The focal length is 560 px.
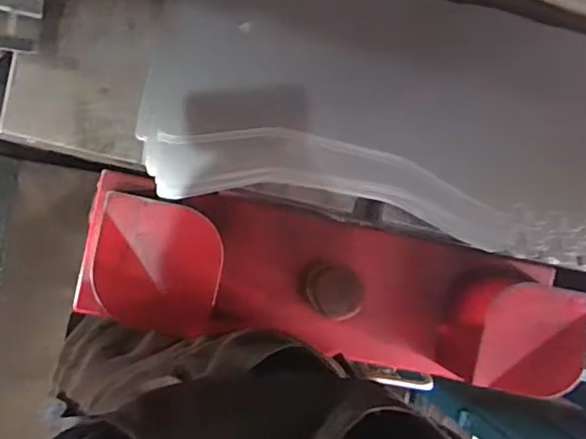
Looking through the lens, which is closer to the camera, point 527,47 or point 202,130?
point 202,130

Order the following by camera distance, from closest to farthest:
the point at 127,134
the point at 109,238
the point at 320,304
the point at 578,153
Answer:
the point at 109,238
the point at 127,134
the point at 320,304
the point at 578,153

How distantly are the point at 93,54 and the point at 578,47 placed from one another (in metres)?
0.64

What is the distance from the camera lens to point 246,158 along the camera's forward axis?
520mm

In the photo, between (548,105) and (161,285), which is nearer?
(161,285)

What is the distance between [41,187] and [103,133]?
684 mm

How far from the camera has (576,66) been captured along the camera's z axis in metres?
0.81

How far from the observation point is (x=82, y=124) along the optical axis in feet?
1.77

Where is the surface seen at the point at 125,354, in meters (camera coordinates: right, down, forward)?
(-0.169, 0.135, 0.543)

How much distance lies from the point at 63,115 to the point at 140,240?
0.506 feet

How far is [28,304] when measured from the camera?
3.831 ft

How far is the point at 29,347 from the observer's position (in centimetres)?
116.4

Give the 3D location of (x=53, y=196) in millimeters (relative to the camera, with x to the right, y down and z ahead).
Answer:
(-507, -48, 1135)

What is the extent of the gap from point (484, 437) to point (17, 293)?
3.190 feet

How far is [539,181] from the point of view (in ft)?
2.94

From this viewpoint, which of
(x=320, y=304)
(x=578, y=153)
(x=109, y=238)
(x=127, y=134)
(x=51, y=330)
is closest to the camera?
(x=109, y=238)

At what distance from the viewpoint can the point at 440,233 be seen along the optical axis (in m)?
0.60

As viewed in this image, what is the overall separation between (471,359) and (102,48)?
496 mm

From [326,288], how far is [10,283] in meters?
0.89

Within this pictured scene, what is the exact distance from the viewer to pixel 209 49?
19.55 inches

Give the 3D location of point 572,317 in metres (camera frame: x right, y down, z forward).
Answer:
(0.297, 0.106, 0.631)

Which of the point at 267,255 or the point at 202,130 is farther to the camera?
the point at 267,255

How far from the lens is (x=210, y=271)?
52.5cm
